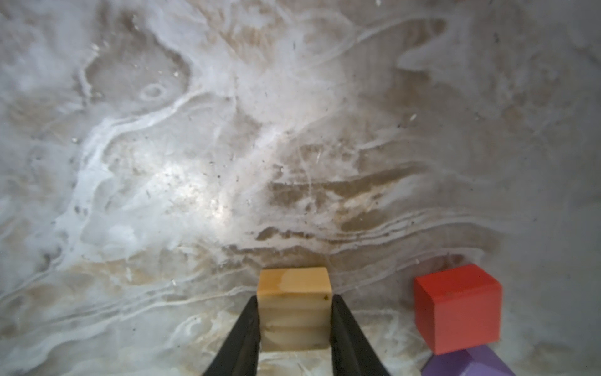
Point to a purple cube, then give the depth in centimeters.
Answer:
(467, 362), 10.1 centimeters

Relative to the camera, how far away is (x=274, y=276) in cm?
9.1

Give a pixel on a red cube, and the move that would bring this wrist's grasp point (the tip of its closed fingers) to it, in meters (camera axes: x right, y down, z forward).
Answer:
(458, 306), offset (0.071, -0.003, -0.004)

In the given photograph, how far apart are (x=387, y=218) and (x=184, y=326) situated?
107 mm

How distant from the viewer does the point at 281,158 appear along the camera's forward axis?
85mm

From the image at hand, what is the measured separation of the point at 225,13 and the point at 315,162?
0.06 metres

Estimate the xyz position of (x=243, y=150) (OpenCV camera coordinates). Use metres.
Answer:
(-0.021, -0.014, 0.083)

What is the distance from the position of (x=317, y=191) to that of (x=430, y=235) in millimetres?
57

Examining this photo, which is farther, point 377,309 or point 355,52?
point 377,309

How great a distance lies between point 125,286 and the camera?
0.10 meters

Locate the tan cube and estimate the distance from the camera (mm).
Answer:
[294,283], 88 mm

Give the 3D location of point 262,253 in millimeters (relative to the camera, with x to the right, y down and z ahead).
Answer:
(-15, 28, 95)

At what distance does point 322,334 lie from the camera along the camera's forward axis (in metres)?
0.09

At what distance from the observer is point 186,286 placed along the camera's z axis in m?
0.10

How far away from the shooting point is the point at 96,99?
0.249 feet

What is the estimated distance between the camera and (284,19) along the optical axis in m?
0.07

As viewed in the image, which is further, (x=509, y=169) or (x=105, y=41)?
(x=509, y=169)

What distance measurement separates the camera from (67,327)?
0.322 ft

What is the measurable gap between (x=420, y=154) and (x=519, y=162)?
0.04m
